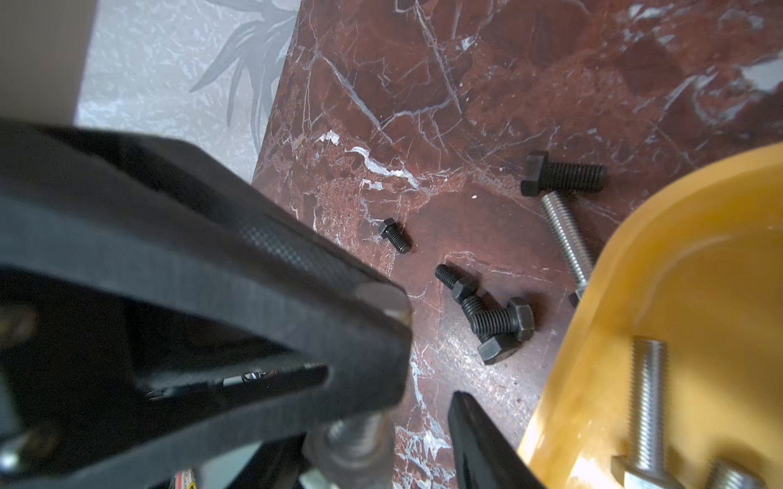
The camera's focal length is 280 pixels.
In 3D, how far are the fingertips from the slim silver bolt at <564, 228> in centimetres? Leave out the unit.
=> 13.6
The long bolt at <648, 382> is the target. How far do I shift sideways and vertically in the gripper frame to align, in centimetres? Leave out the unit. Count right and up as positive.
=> 12.2, -2.1
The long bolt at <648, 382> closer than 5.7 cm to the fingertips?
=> Nope.
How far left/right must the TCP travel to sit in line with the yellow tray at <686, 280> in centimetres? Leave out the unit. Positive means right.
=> 14.2
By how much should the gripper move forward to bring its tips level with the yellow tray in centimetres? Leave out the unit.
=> 4.7
